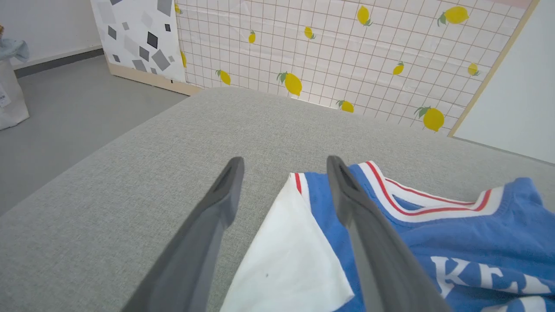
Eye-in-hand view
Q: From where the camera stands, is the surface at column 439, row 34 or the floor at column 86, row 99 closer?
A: the surface at column 439, row 34
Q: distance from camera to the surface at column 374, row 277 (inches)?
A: around 2.2 in
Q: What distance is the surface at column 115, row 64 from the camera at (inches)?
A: around 46.9 in
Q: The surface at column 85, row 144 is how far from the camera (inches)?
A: around 31.6 in
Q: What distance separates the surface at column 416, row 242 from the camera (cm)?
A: around 17.8 cm
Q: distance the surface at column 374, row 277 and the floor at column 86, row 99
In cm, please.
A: around 143.0 cm
